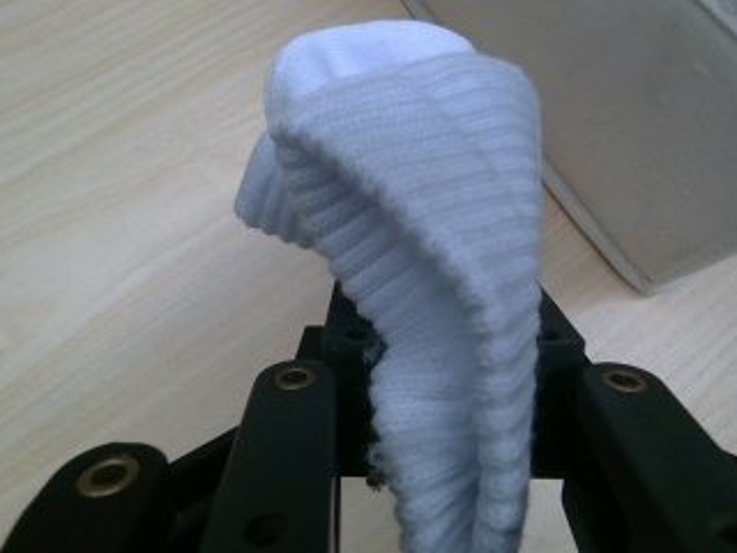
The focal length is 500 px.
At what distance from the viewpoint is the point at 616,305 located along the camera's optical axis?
0.614 ft

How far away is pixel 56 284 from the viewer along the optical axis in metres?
0.191

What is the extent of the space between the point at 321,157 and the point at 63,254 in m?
0.163

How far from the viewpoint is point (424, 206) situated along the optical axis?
0.231 ft

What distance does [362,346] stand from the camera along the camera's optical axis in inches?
3.31

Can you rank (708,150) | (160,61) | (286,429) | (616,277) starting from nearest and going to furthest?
(286,429)
(708,150)
(616,277)
(160,61)

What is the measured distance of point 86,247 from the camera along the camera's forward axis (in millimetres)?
194

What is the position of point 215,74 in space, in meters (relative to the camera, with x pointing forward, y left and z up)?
(0.212, 0.064, 0.085)

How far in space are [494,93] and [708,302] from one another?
0.160 m

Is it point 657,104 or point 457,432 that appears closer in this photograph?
point 457,432

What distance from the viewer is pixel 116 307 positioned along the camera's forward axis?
189 millimetres

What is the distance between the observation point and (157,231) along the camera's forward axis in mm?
196

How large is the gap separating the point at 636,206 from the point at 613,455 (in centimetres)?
12.1

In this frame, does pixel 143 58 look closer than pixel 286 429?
No

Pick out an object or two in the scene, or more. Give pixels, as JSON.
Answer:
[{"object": "sock", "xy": [424, 263]}]

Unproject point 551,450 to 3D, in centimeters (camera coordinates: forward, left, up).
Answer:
(8.2, -3.1, -2.9)

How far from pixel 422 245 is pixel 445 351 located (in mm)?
18

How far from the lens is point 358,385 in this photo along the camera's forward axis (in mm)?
84
